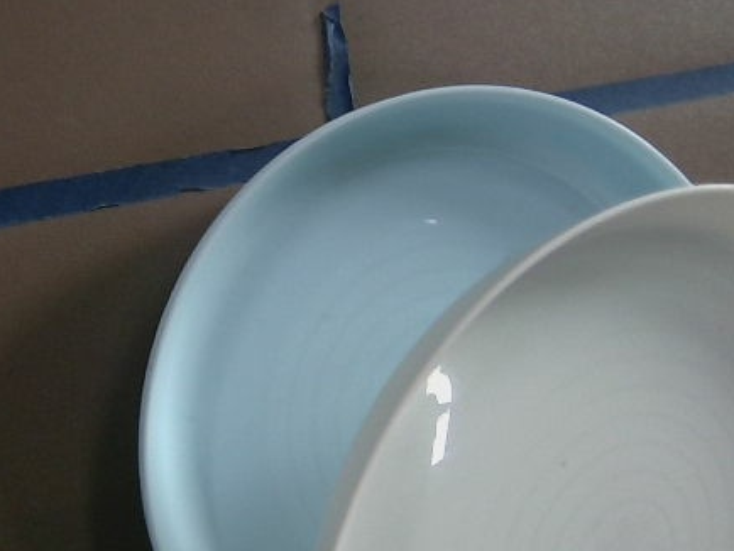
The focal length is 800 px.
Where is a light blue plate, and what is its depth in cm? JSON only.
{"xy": [425, 190], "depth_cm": 22.3}
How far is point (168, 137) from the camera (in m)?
0.216
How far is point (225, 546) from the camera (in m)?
0.215
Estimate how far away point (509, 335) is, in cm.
17.6
